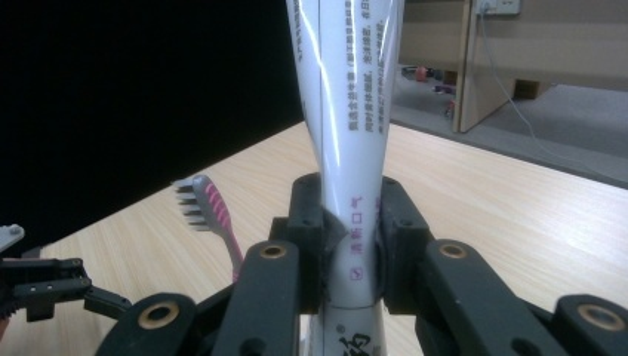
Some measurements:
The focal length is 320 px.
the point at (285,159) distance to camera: 20.3 in
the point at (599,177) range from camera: 51.3 in
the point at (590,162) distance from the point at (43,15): 72.7 in
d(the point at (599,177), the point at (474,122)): 25.3 in
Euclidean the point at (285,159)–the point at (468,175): 10.5 in
